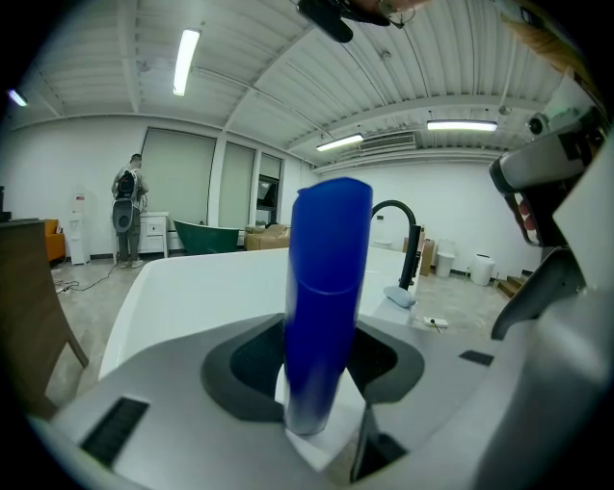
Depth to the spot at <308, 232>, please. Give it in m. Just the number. 0.07
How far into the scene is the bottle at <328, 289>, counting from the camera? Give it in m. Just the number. 0.07
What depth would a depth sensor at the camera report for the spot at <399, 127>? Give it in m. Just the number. 2.11
